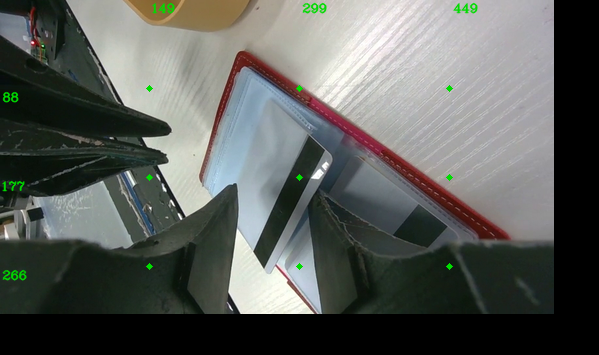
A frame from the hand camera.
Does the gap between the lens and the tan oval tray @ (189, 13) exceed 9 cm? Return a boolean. true
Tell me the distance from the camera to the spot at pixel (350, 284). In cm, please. I'd estimate 6.3 cm.
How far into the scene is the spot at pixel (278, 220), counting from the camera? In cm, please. Somewhere near 15.2 cm.
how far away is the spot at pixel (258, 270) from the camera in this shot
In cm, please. I'd estimate 19.9 cm.
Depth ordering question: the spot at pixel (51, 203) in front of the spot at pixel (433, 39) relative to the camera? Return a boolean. false
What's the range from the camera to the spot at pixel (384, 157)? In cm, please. Its depth is about 12.6 cm.
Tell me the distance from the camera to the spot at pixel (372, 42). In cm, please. Around 12.2 cm.
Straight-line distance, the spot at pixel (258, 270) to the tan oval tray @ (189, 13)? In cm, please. 16.5 cm
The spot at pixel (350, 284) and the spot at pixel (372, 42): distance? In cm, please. Approximately 10.2 cm.
